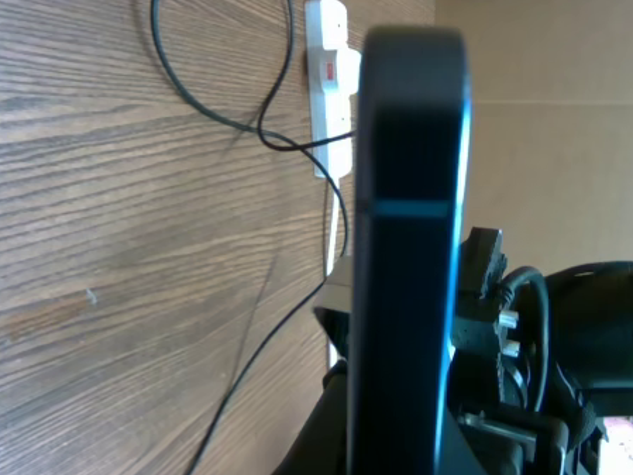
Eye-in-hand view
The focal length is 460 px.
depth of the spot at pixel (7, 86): 11 inches
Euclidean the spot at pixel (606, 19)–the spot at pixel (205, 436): 35 inches
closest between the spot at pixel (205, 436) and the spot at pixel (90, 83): The spot at pixel (90, 83)
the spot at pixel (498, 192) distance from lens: 35 inches
